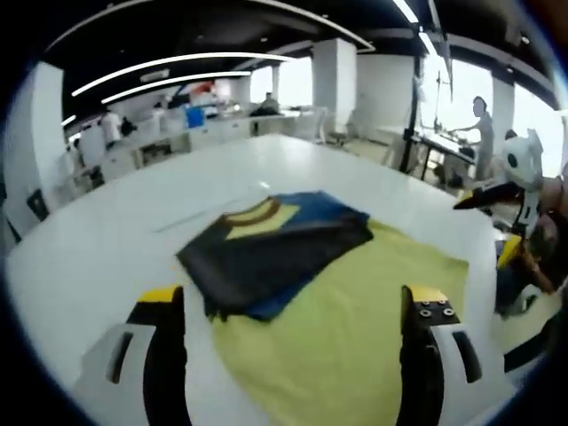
Answer this for the image: the surface at <366, 319> closer to the camera than the surface at <256, 108>? (yes/no)
yes
What is the range offset of the surface at <227, 272> behind the shirt seen at <356, 319>?
approximately 60 mm
Depth check: which is nearer the camera, the surface at <266, 265> or the surface at <196, 330>?
the surface at <196, 330>
